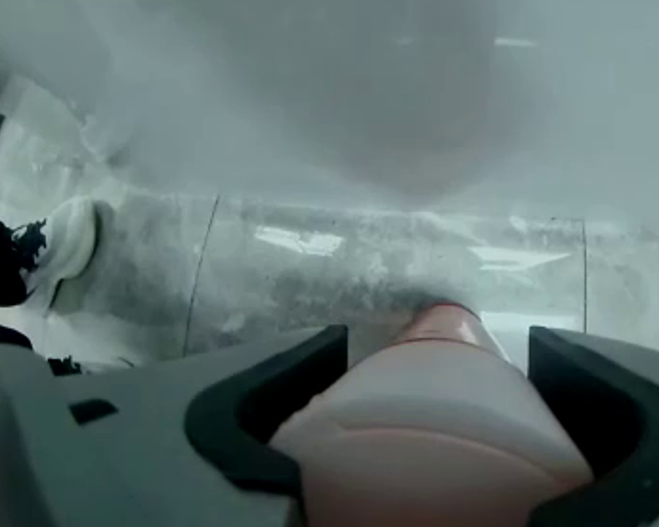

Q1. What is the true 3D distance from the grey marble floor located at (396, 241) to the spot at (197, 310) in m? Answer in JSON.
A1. {"value_m": 0.237}

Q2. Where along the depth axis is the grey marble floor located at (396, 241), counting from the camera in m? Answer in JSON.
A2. {"value_m": 0.269}

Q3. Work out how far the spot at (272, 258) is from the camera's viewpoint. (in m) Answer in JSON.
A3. {"value_m": 0.317}

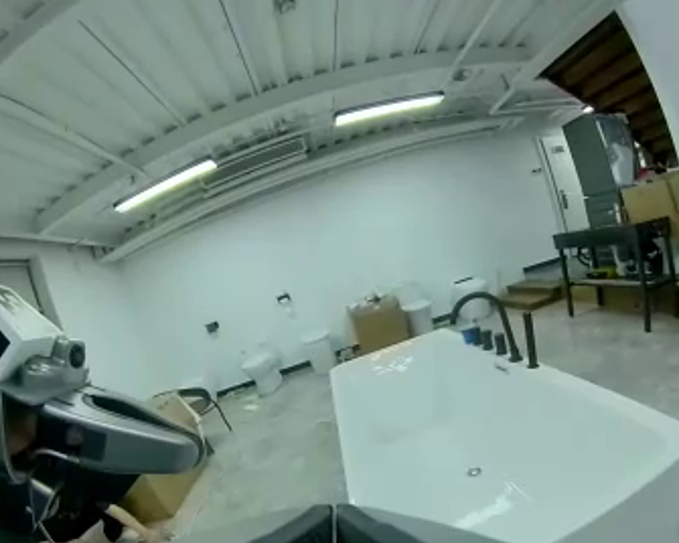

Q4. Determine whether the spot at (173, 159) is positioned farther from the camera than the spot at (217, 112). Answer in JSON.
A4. {"value": true}

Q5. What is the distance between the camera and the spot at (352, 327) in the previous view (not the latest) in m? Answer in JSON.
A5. {"value_m": 0.275}

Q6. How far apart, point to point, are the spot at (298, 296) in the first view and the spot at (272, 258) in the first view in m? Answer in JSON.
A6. {"value_m": 0.050}

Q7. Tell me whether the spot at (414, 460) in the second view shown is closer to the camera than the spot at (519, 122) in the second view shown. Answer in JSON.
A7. {"value": true}

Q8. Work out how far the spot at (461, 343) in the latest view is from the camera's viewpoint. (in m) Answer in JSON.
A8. {"value_m": 1.411}

